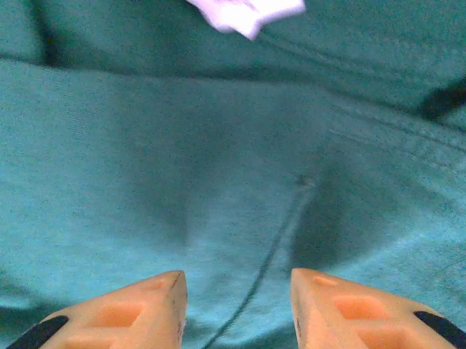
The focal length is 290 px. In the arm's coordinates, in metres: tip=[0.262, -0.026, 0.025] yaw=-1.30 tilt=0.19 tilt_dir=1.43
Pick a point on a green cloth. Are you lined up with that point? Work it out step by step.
Green cloth: at (157, 149)
Where the gripper would land: (244, 255)
Offset right in the picture ≈ -0.029 m
Offset up in the picture ≈ 0.040 m
Picture right, in the arm's axes = (cos(yaw), sin(yaw)) = (cos(-1.30), sin(-1.30)) = (0.267, -0.964)
Picture up, in the arm's axes = (-sin(yaw), cos(yaw)) = (0.964, 0.267)
Move = offset right × picture right + offset up × picture up = -0.029 × (0.267, -0.964) + 0.040 × (0.964, 0.267) = (0.031, 0.039) m
Target = tip + move = (0.262, -0.026) + (0.031, 0.039) = (0.293, 0.013) m
Length of the move = √(0.031² + 0.039²) = 0.050 m
Lined up (within 0.02 m)? 0.050 ≥ 0.02, so no
